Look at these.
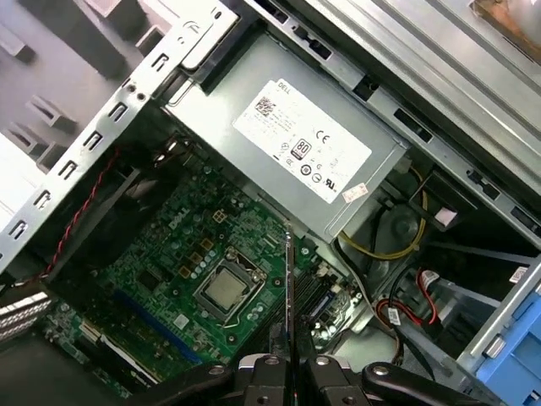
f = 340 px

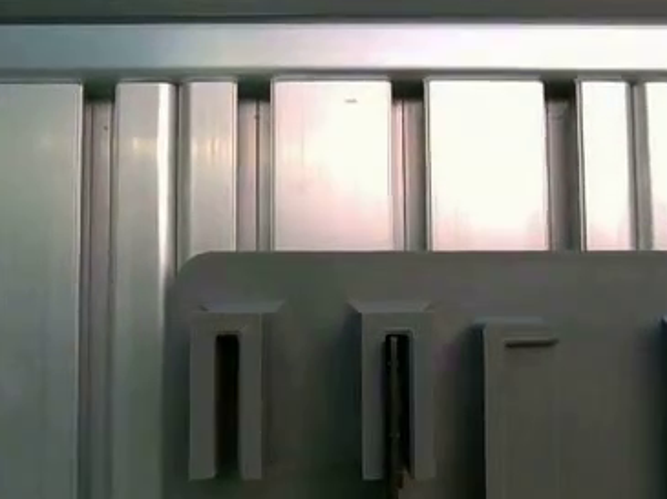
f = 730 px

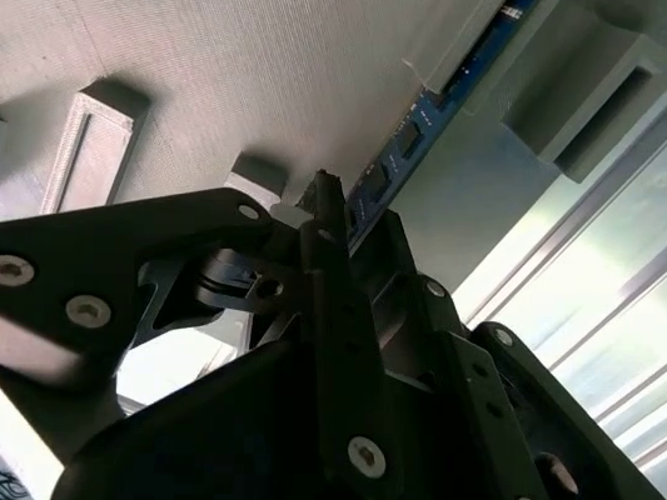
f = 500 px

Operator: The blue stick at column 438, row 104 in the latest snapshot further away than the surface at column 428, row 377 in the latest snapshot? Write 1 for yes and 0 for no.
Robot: 1
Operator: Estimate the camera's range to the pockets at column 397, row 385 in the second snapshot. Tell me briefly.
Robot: About 16.0 cm from the camera.
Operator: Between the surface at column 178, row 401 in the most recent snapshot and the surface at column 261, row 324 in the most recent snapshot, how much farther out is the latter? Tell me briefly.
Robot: Around 4.7 cm, I think.
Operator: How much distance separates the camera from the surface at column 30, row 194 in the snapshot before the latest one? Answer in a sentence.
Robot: The depth is 18.3 cm.
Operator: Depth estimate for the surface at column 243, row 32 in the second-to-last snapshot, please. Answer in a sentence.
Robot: I'd say 18.7 cm.
